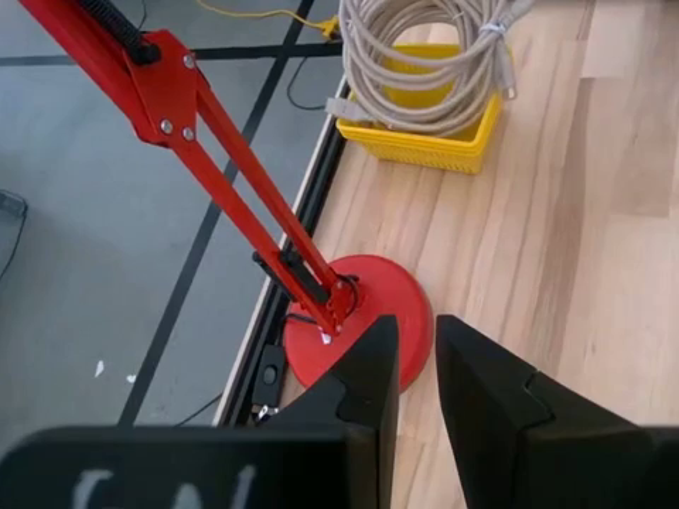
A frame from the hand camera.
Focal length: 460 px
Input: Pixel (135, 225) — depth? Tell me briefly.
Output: The depth of pixel (135, 225) is 2008 millimeters.
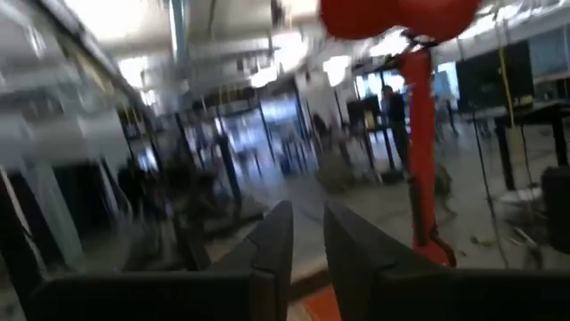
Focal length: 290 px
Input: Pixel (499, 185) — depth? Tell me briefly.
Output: The depth of pixel (499, 185) is 3291 millimeters.
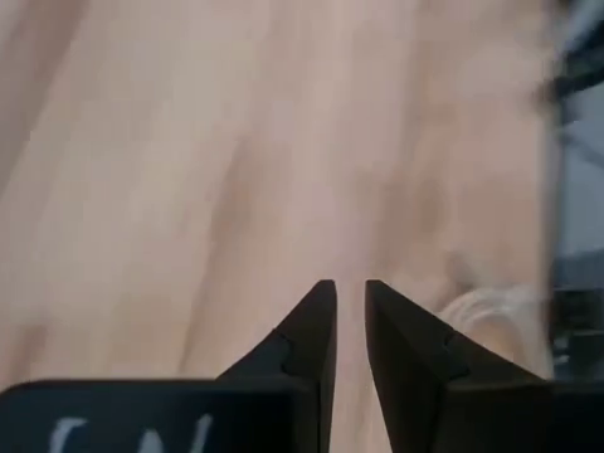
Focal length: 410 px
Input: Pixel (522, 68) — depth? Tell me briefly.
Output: The depth of pixel (522, 68) is 460 millimeters.
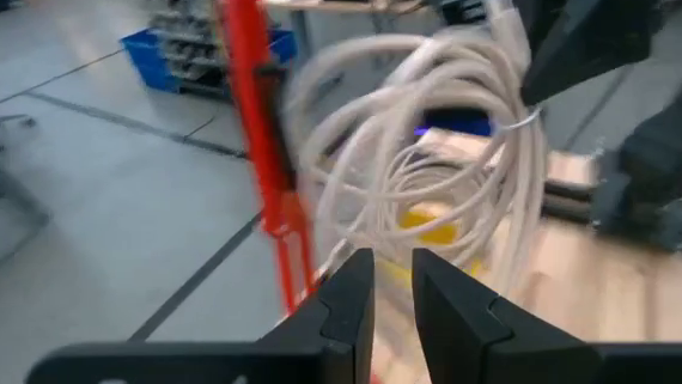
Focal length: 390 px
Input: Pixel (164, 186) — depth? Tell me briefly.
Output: The depth of pixel (164, 186) is 2375 millimeters.
